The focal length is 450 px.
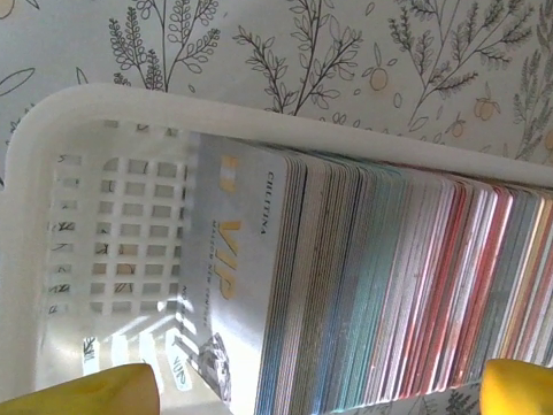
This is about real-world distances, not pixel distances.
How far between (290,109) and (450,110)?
0.275 ft

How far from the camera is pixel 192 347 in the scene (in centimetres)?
16.5

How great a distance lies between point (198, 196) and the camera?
155mm

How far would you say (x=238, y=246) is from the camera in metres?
0.135

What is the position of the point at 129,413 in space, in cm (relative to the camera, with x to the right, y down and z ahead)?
(-2.7, 3.7, 8.3)

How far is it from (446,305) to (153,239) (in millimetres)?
108

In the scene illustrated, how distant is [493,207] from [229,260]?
0.095 m

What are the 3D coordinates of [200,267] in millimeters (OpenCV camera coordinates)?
(-26, 20, 156)

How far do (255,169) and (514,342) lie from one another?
142mm

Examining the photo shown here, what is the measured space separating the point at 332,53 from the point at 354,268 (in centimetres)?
8.8

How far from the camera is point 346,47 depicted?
0.575 ft

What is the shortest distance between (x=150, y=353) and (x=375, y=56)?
0.479ft

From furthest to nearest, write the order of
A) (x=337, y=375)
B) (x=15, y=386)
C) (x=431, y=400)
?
1. (x=431, y=400)
2. (x=337, y=375)
3. (x=15, y=386)

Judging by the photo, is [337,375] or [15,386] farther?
[337,375]

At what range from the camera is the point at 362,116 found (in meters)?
0.187

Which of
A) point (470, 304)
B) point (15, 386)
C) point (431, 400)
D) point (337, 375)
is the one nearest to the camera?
point (15, 386)

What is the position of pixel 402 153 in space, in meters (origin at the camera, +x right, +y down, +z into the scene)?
(0.043, -0.018, 0.149)

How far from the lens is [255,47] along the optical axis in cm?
16.1

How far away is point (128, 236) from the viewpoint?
16.0 centimetres

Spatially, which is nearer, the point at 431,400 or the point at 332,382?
the point at 332,382

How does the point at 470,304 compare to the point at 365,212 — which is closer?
the point at 365,212

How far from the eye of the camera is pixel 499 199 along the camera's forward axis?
155mm

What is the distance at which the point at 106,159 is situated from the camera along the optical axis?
15.0 centimetres
